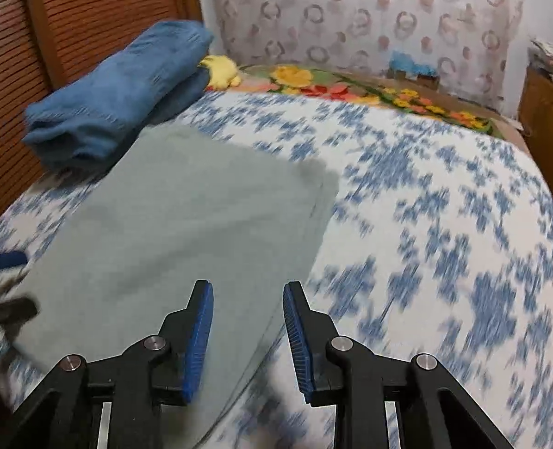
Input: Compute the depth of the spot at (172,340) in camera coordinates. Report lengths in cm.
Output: 8.0 centimeters.
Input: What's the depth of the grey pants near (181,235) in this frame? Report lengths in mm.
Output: 225 millimeters.
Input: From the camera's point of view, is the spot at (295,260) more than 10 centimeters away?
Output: Yep.
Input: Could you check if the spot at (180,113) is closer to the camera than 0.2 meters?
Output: Nope.
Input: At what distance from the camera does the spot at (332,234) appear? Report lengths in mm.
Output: 221 millimeters.
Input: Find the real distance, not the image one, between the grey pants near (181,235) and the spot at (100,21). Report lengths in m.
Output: 0.938 meters.
